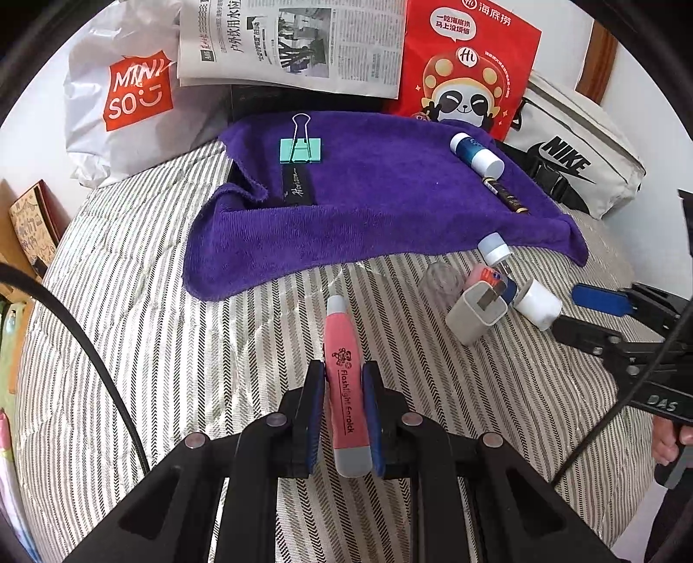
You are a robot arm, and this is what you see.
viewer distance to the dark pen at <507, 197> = 243 mm
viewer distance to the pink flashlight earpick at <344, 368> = 118 mm
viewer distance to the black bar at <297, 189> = 197 mm
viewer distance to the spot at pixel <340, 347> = 124 mm
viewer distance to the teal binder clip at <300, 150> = 236 mm
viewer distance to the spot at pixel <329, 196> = 212 mm
